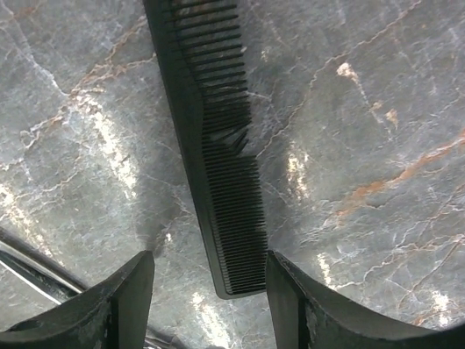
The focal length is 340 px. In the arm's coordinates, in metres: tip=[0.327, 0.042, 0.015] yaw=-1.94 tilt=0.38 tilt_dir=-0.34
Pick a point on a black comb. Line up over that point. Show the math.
Black comb: pixel (195, 34)
Going straight down, the gripper lands at: (209, 252)
Gap right in the picture: about -0.003 m
Gap up in the picture: about 0.087 m
Picture right, in the arm's axes = (cos(yaw), sin(yaw)) = (cos(-1.94), sin(-1.94)) = (-0.361, -0.933)
Picture up, in the arm's axes = (-sin(yaw), cos(yaw)) = (0.933, -0.361)
Move = gap right * picture right + gap up * picture up = -0.003 * (-0.361, -0.933) + 0.087 * (0.933, -0.361) = (0.082, -0.029) m
New position = tip + move = (0.327, 0.042) + (0.082, -0.029) = (0.409, 0.013) m
Length of the move = sqrt(0.082^2 + (-0.029)^2) = 0.087 m
Already lined up (within 0.02 m)? 0.087 >= 0.02, so no
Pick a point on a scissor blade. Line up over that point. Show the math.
Scissor blade: pixel (43, 284)
Going straight down, the gripper lands at: (209, 252)
Gap right in the picture: about -0.080 m
Gap up in the picture: about -0.019 m
Picture right, in the arm's axes = (cos(yaw), sin(yaw)) = (cos(-1.94), sin(-1.94)) = (-0.361, -0.933)
Picture up, in the arm's axes = (-sin(yaw), cos(yaw)) = (0.933, -0.361)
Move = gap right * picture right + gap up * picture up = -0.080 * (-0.361, -0.933) + (-0.019) * (0.933, -0.361) = (0.011, 0.081) m
New position = tip + move = (0.327, 0.042) + (0.011, 0.081) = (0.338, 0.123) m
Length of the move = sqrt(0.011^2 + 0.081^2) = 0.082 m
Already lined up (within 0.02 m)? 0.082 >= 0.02, so no
